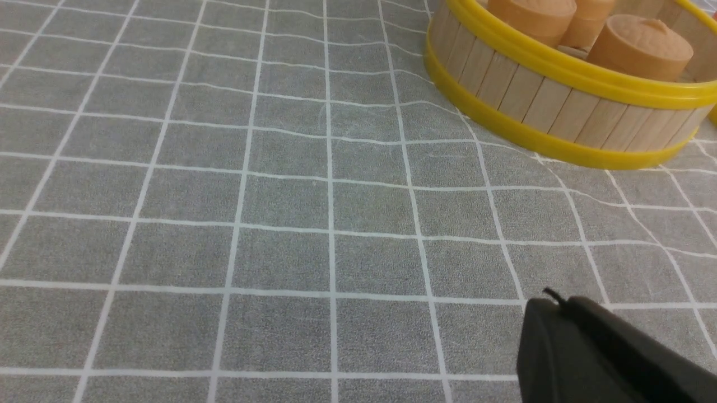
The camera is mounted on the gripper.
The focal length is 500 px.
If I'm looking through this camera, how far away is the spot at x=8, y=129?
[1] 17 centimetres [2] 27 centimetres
[2]
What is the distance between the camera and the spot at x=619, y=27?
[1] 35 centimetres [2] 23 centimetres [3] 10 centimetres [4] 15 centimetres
[1]
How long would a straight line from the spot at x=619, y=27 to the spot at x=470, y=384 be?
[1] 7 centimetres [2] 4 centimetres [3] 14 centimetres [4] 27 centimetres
[4]
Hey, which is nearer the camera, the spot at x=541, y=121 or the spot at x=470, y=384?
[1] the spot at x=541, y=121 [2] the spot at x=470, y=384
[2]
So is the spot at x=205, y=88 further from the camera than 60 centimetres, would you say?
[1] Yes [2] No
[2]
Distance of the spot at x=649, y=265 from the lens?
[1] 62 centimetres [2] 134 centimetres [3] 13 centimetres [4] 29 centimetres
[4]
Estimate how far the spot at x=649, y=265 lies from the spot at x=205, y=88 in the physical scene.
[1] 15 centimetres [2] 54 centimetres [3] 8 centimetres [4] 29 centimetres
[4]
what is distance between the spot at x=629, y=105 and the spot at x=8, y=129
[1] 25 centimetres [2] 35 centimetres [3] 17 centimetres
[2]
